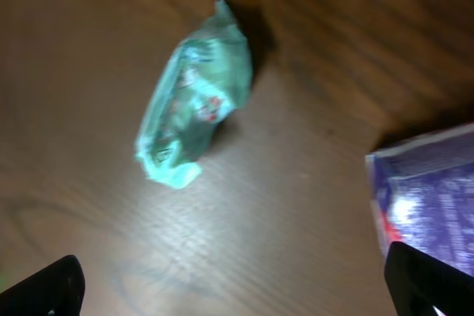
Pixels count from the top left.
Suppose a robot drags the package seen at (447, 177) a little to the left. Relative to the image, is that away from the centre or toward the centre? Answer: toward the centre
To crop this photo so the green packet seen at (205, 82) stays in but the package is cut off, which side should I trim from, left or right? Answer: right
